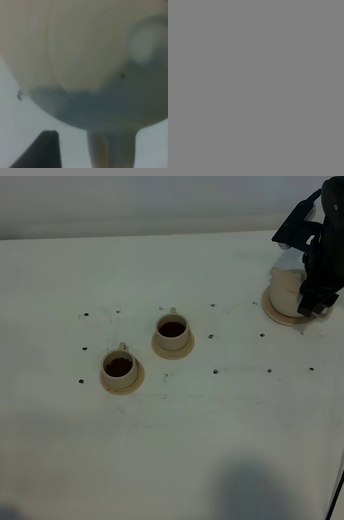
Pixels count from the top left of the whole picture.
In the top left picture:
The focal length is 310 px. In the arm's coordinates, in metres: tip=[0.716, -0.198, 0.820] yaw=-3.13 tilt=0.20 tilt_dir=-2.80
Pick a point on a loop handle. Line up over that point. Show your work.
Loop handle: pixel (111, 164)
Spot straight below the gripper: (88, 98)
Gap right in the picture ~ 0.014 m
Gap up in the picture ~ -0.046 m
Picture right, in the arm's axes = (cos(yaw), sin(yaw)) = (cos(-3.13), sin(-3.13)) = (-1.000, -0.012)
Picture up, in the arm's axes = (-sin(yaw), cos(yaw)) = (0.012, -1.000)
Move = gap right * picture right + gap up * picture up = 0.014 * (-1.000, -0.012) + (-0.046) * (0.012, -1.000) = (-0.015, 0.046) m
Target = tip + move = (0.716, -0.198) + (-0.015, 0.046) = (0.701, -0.152) m
Distance to move = sqrt((-0.015)**2 + 0.046**2) = 0.048 m
Lined up before the move (within 0.02 m)? 0.048 >= 0.02, so no
